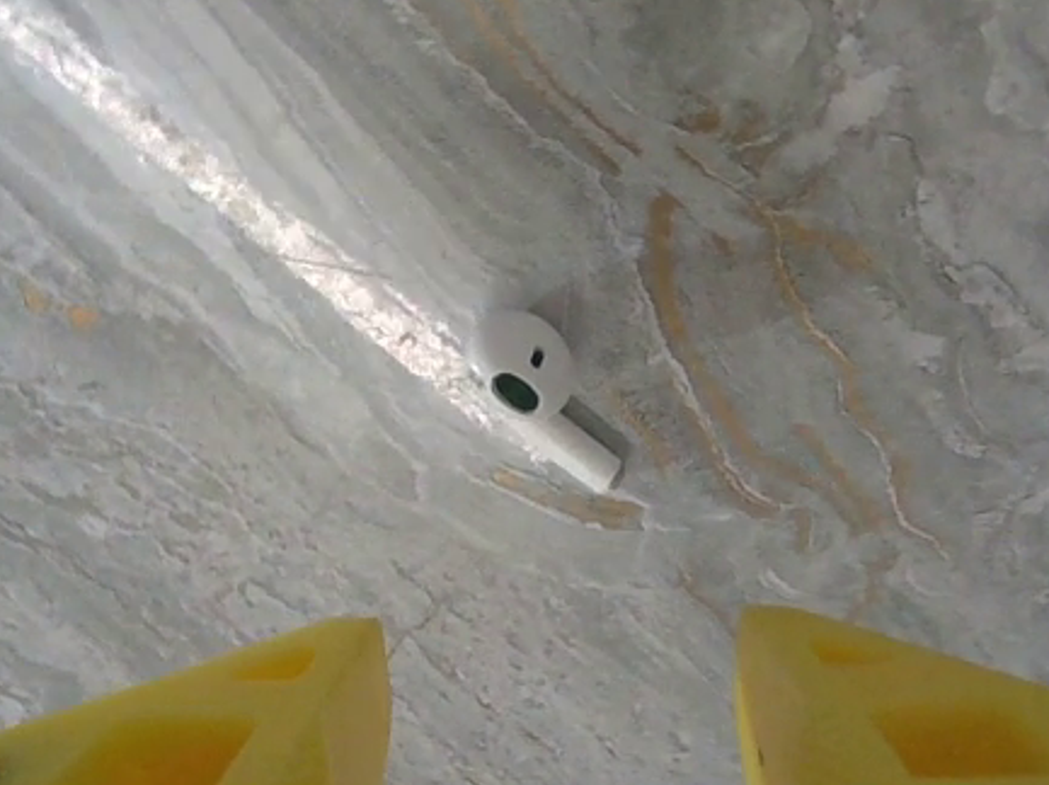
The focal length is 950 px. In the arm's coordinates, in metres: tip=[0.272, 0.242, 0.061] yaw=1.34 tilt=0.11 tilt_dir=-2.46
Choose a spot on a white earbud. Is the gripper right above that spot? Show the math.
White earbud: at (524, 359)
Where the gripper would land: (585, 424)
Gap right in the image ≈ -0.008 m
Gap up in the image ≈ 0.015 m
Image right, in the arm's axes = (cos(yaw), sin(yaw)) = (cos(1.34), sin(1.34)) = (0.229, 0.973)
Image up, in the arm's axes = (-sin(yaw), cos(yaw)) = (-0.973, 0.229)
Move = gap right × image right + gap up × image up = -0.008 × (0.229, 0.973) + 0.015 × (-0.973, 0.229) = (-0.016, -0.004) m
Goal = tip + move = (0.272, 0.242) + (-0.016, -0.004) = (0.256, 0.238) m
Distance to move = √((-0.016)² + (-0.004)²) = 0.016 m
Lined up (within 0.02 m)? 0.016 < 0.02, so yes
